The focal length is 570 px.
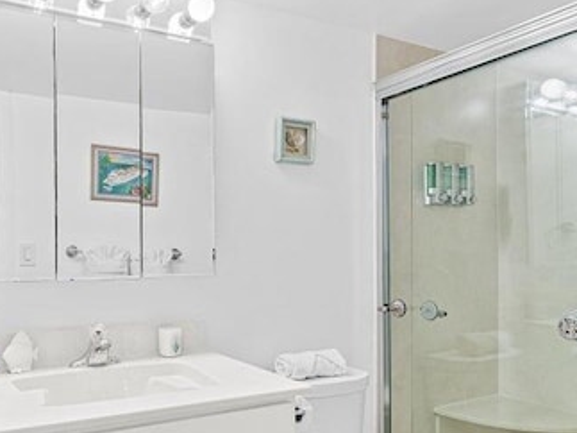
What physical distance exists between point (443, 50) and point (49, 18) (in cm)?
162

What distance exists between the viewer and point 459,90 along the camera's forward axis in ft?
7.28

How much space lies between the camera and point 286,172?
209 cm

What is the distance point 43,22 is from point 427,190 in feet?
4.83

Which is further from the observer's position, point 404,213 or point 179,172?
point 404,213

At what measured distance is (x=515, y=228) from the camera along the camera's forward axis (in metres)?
2.11

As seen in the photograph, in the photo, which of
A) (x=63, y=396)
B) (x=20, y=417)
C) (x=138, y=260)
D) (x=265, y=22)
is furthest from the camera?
(x=265, y=22)

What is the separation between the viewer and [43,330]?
4.97 ft

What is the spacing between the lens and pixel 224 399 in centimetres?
126

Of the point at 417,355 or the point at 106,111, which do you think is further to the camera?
the point at 417,355

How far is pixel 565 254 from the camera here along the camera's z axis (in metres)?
1.98

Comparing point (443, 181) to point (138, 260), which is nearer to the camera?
point (138, 260)

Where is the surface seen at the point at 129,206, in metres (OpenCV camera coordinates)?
(-0.49, -0.03, 1.68)

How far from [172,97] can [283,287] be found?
0.76m

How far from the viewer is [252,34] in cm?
203

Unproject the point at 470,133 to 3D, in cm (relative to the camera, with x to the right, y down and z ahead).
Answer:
(62, -29, 221)

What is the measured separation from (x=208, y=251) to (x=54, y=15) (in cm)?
84

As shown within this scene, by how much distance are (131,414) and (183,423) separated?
133mm

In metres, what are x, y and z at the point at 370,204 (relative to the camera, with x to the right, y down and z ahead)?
(0.30, -0.04, 2.35)

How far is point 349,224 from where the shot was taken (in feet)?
7.50

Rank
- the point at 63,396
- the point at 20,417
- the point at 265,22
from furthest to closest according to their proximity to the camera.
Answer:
the point at 265,22
the point at 63,396
the point at 20,417

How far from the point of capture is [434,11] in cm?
220

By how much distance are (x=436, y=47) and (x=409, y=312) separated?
1071 mm
